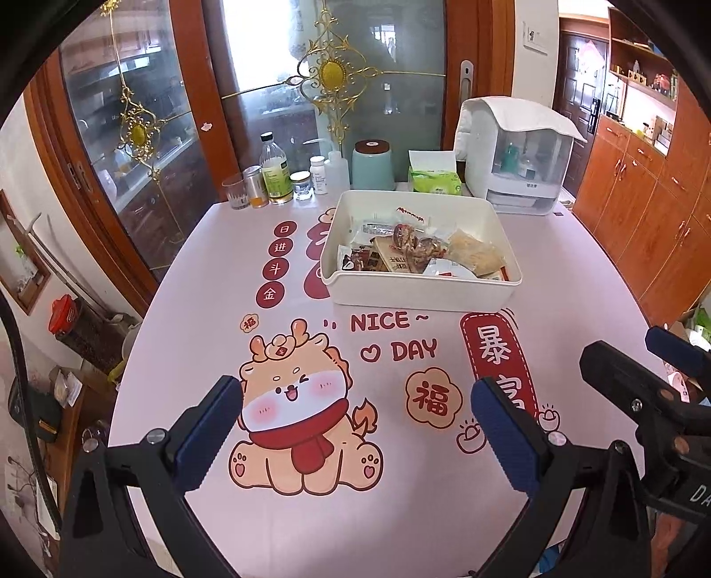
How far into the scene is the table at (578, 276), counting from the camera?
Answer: 18.2 inches.
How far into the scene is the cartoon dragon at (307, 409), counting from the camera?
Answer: 13.6 inches.
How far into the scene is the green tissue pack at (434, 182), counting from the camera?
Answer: 24.0 inches.
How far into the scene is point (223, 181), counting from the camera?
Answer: 25.8 inches.
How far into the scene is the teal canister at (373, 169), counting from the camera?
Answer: 23.9 inches.
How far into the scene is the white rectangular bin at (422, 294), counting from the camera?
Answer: 15.8 inches.
